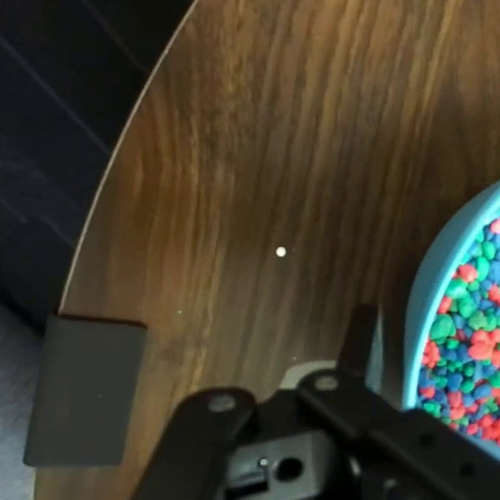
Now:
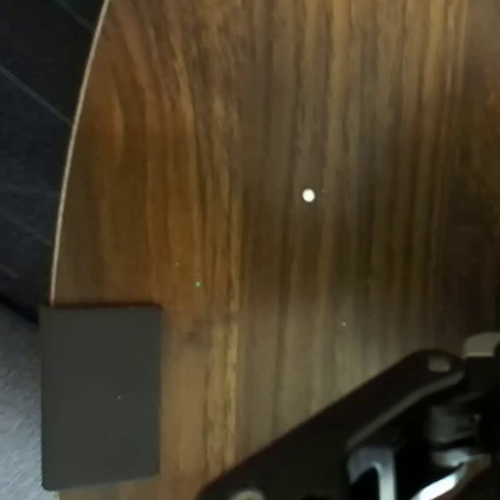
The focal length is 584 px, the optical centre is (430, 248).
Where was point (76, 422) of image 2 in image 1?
[60, 412]
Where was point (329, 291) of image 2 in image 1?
[286, 331]
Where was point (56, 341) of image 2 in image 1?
[58, 345]
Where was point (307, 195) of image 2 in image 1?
[280, 251]
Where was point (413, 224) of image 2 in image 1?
[365, 284]
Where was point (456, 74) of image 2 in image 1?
[417, 169]
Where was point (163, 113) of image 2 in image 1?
[175, 176]
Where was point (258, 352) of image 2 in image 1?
[219, 373]
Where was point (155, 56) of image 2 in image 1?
[176, 132]
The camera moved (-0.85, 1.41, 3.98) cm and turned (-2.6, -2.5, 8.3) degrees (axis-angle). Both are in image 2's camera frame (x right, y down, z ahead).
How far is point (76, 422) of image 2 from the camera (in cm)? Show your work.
In image 1: (60, 412)
Lens distortion: small
Without the rotation = (60, 412) rotated by (2.6, 2.5, -8.3) degrees = (124, 428)
Parallax in x = 124 - 76 = 48 px
Pixels from centre = 124 - 430 = -306 px
Depth = (focal length * move right - pixels from centre * move ahead) / parallax = (584 * (-0.85) - (-306) * 3.98) / 48 = (-496.4 - (-1217.88)) / 48 = 721.48 / 48 = 15.0 cm
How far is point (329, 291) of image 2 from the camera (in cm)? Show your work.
In image 1: (286, 331)
Lens distortion: small
Without the rotation = (286, 331) rotated by (2.6, 2.5, -8.3) degrees = (325, 321)
Parallax in y = 321 - 291 = 30 px
Pixels from centre = 321 - 248 = 73 px
Depth = (focal length * move down - pixels from centre * move ahead) / parallax = (584 * 1.41 - 73 * 3.98) / 30 = (823.44 - 290.54) / 30 = 532.9 / 30 = 17.8 cm
